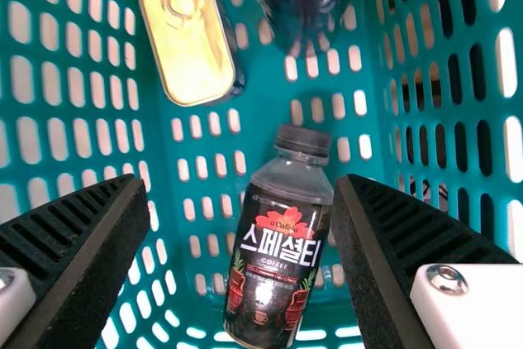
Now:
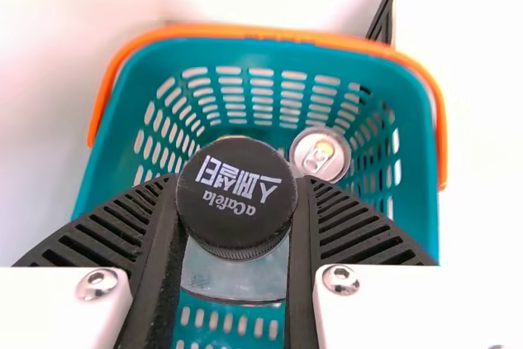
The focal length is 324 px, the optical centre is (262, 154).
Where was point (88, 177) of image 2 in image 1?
out of view
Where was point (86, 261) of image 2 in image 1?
on the gripper
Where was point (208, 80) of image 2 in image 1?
out of view
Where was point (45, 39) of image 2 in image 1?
out of view
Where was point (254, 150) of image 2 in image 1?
moved
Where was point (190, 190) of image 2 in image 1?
moved
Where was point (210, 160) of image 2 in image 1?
moved
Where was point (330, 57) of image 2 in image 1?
out of view
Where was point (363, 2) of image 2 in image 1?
out of view
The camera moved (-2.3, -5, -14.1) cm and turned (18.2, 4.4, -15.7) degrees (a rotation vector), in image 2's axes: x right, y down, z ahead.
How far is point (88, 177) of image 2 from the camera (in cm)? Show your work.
Same point in image 1: out of view, so can't triangulate
Estimated depth ≈ 23.3 cm
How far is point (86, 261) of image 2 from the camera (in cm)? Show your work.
Same point in image 1: it moves with the camera, so can't triangulate
Estimated depth ≈ 7.8 cm
